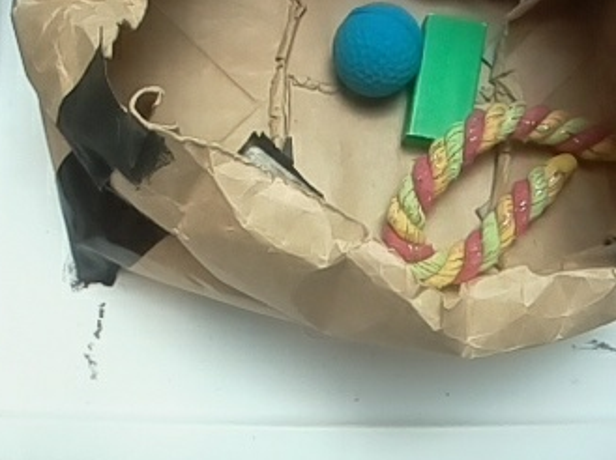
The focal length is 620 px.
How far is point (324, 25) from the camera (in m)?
0.308
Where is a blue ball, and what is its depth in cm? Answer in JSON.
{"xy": [381, 42], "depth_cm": 27.6}
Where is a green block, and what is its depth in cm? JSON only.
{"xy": [442, 94], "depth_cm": 28.8}
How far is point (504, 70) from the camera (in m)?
0.301
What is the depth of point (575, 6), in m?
0.294
